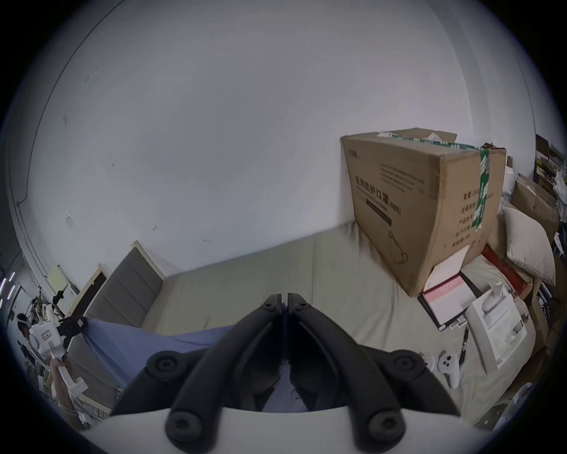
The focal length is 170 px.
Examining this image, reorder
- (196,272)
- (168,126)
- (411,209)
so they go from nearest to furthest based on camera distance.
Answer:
(411,209) < (168,126) < (196,272)

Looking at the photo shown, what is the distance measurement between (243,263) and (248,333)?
3.139 ft

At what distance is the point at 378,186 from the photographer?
0.567 m

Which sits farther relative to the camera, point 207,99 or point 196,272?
point 196,272

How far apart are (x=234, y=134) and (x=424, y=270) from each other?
0.962 metres

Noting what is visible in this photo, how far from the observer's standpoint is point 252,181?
848 millimetres

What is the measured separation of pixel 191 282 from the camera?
0.972 m

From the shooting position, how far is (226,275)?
0.927 meters

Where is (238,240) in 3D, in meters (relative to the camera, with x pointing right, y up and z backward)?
(-0.281, -0.083, -1.024)

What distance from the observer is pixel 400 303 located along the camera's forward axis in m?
0.472

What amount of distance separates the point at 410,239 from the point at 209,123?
976mm

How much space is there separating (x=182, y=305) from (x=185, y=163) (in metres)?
0.804

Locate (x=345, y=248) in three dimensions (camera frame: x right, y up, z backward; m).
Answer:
(0.313, -0.108, -0.812)

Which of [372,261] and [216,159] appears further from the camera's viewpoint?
[216,159]

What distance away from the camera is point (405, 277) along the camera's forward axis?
50.5cm

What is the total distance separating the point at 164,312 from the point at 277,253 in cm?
82.0

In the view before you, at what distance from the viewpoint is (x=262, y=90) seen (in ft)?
2.014

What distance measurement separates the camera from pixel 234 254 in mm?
1073

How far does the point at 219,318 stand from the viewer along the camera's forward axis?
672 mm

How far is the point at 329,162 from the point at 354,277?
1.906ft

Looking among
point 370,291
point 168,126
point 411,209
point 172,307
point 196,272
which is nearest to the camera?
point 411,209

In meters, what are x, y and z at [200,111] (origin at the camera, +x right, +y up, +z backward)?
(-0.412, 0.571, -0.635)

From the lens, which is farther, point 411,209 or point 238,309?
point 238,309
